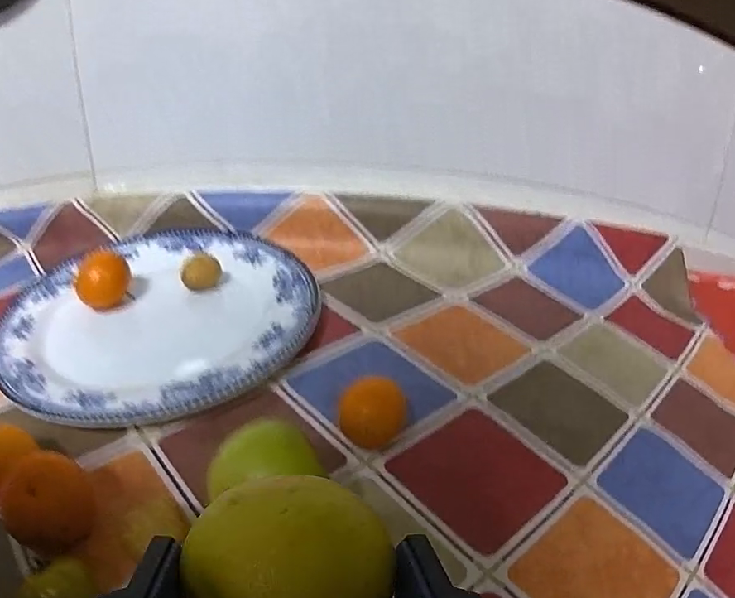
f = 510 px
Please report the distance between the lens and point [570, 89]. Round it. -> 38 cm
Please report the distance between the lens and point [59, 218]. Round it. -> 40 cm
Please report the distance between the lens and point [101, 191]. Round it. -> 41 cm
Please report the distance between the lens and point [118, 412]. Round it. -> 22 cm
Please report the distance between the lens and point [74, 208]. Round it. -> 39 cm
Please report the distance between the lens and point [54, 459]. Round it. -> 17 cm
